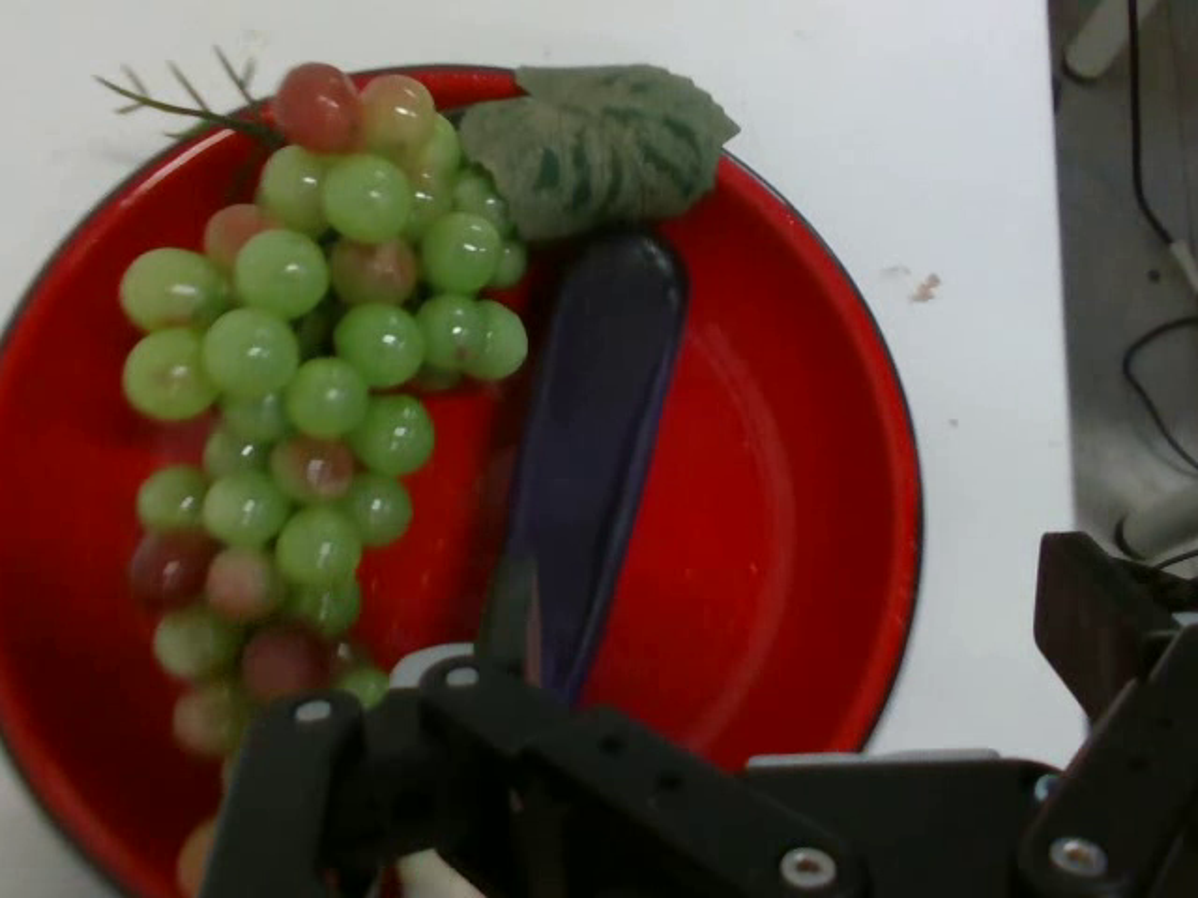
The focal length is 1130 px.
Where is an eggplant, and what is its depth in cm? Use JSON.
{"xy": [590, 449], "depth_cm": 29.5}
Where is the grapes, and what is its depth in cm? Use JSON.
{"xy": [307, 410], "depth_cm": 25.4}
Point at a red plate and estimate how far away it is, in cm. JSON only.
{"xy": [787, 524], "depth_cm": 32.4}
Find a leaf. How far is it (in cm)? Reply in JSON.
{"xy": [590, 146], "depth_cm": 30.6}
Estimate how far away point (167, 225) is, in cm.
31.5
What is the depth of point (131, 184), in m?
0.31
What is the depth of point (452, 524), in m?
0.32
